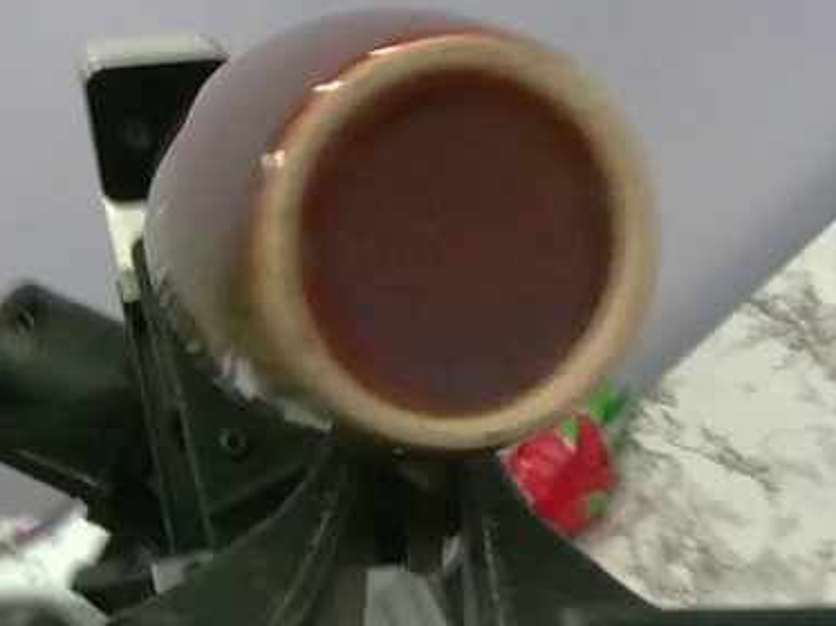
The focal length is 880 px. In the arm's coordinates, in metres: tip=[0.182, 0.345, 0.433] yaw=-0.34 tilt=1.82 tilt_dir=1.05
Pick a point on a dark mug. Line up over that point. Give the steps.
Dark mug: pixel (397, 238)
Where the gripper would land: below the image
Offset right in the image ≈ 0.034 m
Offset up in the image ≈ -0.033 m, after correcting for the viewing angle (in raw pixels, the point is above the landing spot)
Image right, in the arm's axes = (cos(yaw), sin(yaw)) = (cos(-0.34), sin(-0.34)) = (0.943, -0.333)
Image up, in the arm's axes = (-sin(yaw), cos(yaw)) = (0.333, 0.943)
Move = offset right * image right + offset up * image up = 0.034 * (0.943, -0.333) + (-0.033) * (0.333, 0.943) = (0.021, -0.042) m
Target = tip + move = (0.182, 0.345) + (0.021, -0.042) = (0.203, 0.303) m
Distance to move = sqrt(0.021^2 + (-0.042)^2) = 0.047 m
Lined up before the move (within 0.02 m)? 0.047 >= 0.02, so no
